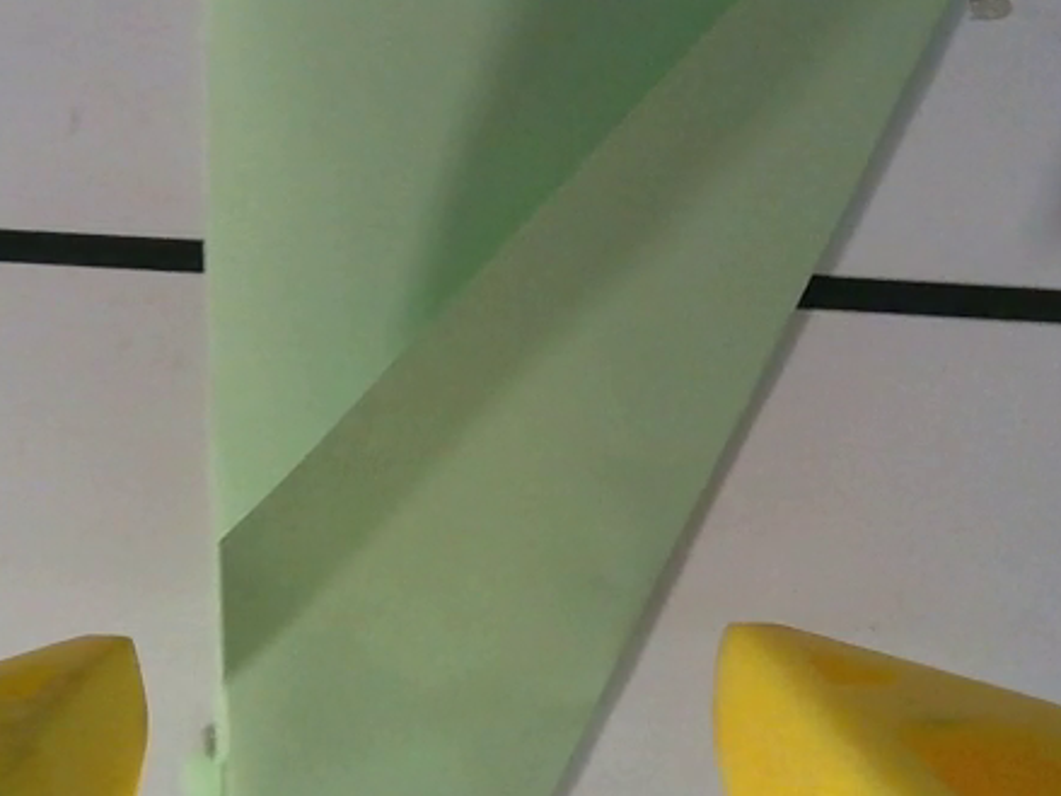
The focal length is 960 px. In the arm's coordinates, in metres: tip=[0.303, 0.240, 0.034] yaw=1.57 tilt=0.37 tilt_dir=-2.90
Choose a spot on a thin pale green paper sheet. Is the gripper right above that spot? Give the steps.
Thin pale green paper sheet: pixel (455, 509)
Spot straight below the gripper: (436, 613)
Offset right in the image ≈ 0.002 m
Offset up in the image ≈ 0.013 m
Image right, in the arm's axes = (cos(yaw), sin(yaw)) = (cos(1.57), sin(1.57)) = (0.001, 1.000)
Image up, in the arm's axes = (-sin(yaw), cos(yaw)) = (-1.000, 0.001)
Move = offset right × image right + offset up × image up = 0.002 × (0.001, 1.000) + 0.013 × (-1.000, 0.001) = (-0.013, 0.002) m
Goal = tip + move = (0.303, 0.240) + (-0.013, 0.002) = (0.290, 0.242) m
Length of the move = √((-0.013)² + 0.002²) = 0.013 m
Lined up (within 0.02 m)? 0.013 < 0.02, so yes
